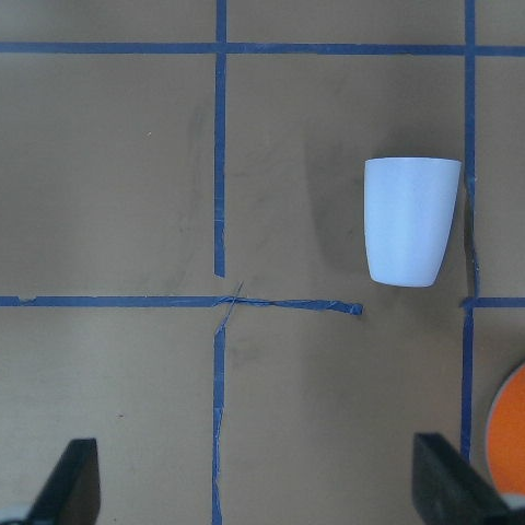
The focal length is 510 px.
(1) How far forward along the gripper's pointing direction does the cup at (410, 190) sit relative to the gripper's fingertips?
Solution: 26.5 centimetres.
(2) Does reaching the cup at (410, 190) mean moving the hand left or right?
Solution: Right.
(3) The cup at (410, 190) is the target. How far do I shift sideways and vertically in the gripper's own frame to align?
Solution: 14.5 centimetres to the right, 9.1 centimetres up.
